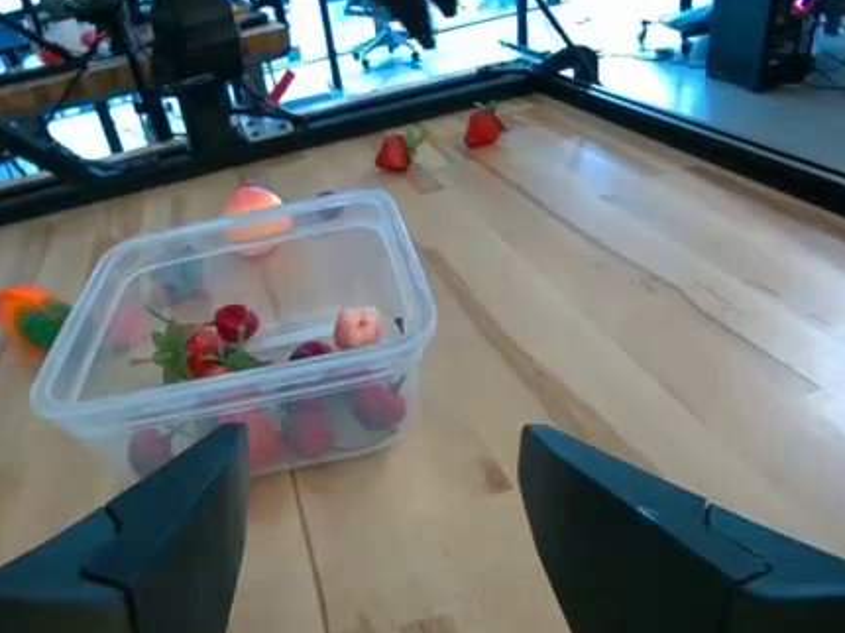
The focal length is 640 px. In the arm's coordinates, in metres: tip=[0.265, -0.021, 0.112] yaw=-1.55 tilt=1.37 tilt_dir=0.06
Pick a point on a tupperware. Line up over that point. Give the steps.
Tupperware: pixel (315, 256)
Where the gripper would land: below the picture
Offset right in the picture ≈ -0.044 m
Offset up in the picture ≈ 0.264 m
Picture right, in the arm's axes = (cos(yaw), sin(yaw)) = (cos(-1.55), sin(-1.55)) = (0.021, -1.000)
Picture up, in the arm's axes = (-sin(yaw), cos(yaw)) = (1.000, 0.021)
Move = offset right × picture right + offset up × picture up = -0.044 × (0.021, -1.000) + 0.264 × (1.000, 0.021) = (0.263, 0.050) m
Goal = tip + move = (0.265, -0.021) + (0.263, 0.050) = (0.528, 0.029) m
Distance to move = √(0.263² + 0.050²) = 0.268 m
Lined up before the move (within 0.02 m)? 0.268 ≥ 0.02, so no
